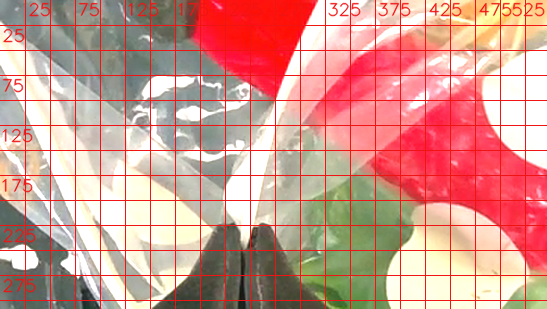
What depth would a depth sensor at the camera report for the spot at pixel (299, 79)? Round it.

roughly 13 cm

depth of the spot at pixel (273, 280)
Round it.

roughly 11 cm

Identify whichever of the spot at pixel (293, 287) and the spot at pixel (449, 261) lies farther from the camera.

the spot at pixel (449, 261)

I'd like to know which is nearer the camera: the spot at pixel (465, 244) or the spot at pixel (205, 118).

the spot at pixel (465, 244)

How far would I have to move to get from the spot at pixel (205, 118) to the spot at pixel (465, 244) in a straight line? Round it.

roughly 18 cm

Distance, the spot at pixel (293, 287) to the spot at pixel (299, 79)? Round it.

roughly 4 cm

